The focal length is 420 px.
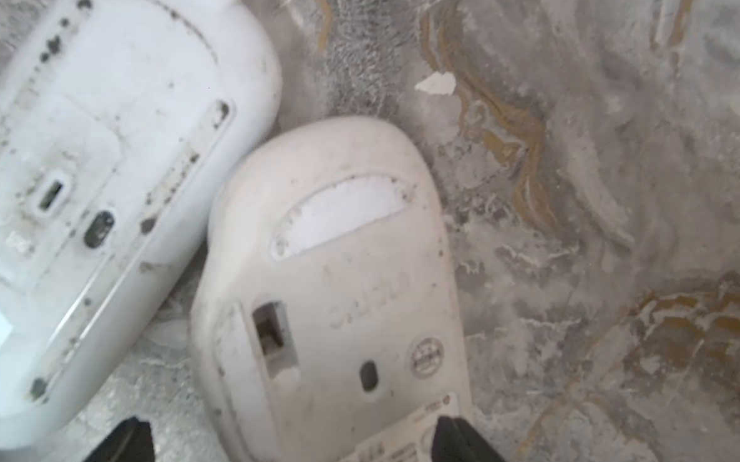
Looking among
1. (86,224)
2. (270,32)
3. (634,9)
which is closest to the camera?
(86,224)

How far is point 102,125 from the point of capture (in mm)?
75

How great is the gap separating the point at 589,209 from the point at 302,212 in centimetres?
10.8

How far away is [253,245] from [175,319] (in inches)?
1.84

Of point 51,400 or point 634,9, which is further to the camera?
point 634,9

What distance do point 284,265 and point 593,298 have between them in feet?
0.385

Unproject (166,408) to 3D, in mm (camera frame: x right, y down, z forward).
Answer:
(-57, 46, 111)

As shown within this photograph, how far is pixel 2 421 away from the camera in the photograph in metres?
0.077

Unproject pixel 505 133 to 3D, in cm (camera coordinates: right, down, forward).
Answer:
(4.0, -2.8, 13.7)

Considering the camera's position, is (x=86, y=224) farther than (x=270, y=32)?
No

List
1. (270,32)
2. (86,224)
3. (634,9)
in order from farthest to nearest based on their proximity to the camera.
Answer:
(634,9), (270,32), (86,224)

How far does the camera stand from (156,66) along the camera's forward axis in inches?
2.99

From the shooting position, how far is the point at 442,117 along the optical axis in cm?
12.9

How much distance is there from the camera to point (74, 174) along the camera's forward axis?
0.245ft

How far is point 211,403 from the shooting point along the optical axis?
0.270ft

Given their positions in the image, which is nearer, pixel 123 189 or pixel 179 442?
pixel 123 189

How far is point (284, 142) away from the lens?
83 mm

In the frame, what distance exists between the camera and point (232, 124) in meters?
0.082

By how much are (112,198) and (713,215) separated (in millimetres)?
192

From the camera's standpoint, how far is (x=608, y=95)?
14.8 centimetres

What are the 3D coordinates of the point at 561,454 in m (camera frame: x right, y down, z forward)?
(0.063, 0.071, 0.162)

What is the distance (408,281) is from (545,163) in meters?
0.072

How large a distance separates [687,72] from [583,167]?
4.8 centimetres
